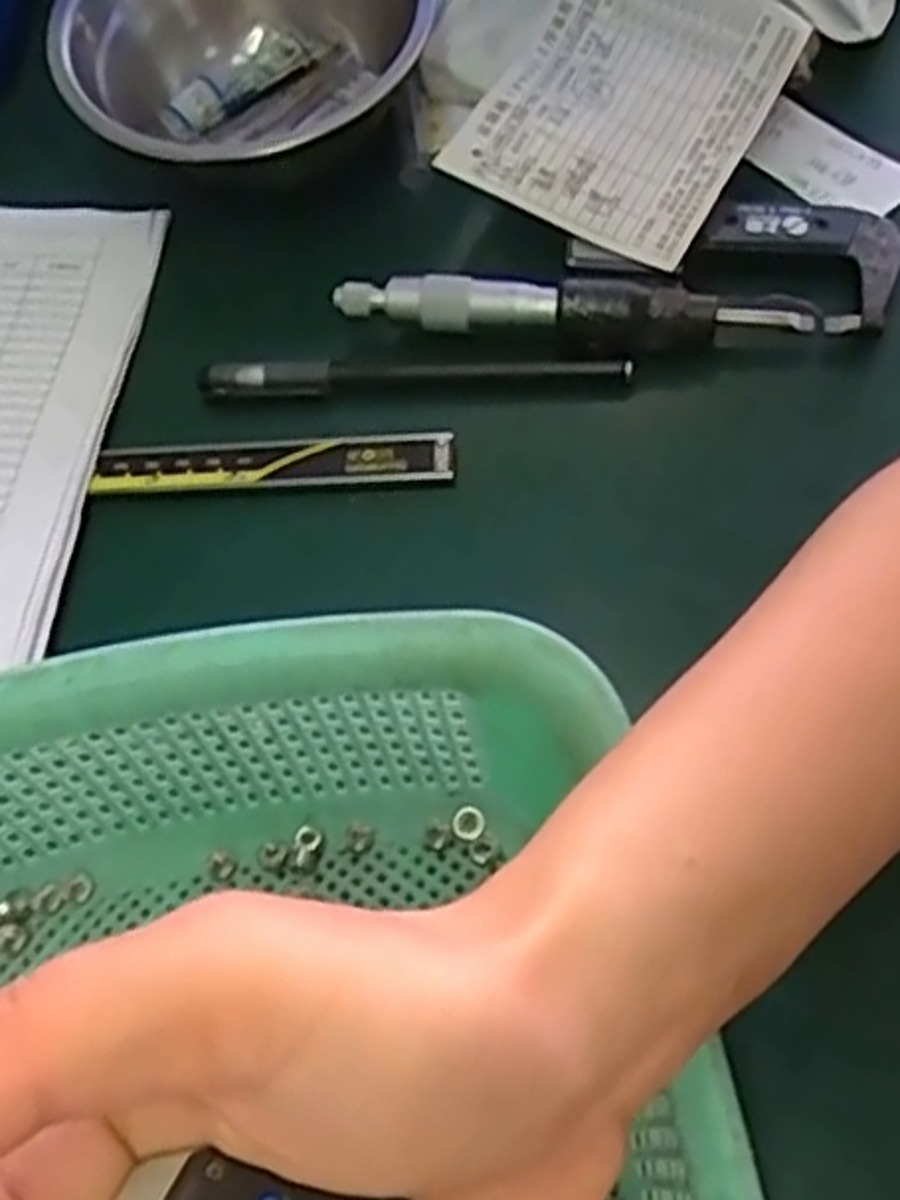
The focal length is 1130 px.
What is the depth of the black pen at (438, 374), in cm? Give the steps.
Opposite edges: (199, 380), (629, 380)
Physical size across the line of sight: about 14.0 cm
Size in the image = 629 - 199 = 430 px
Distance = focal length * physical size / size in the image = 1130 * 14.0 / 430 = 36.8 cm
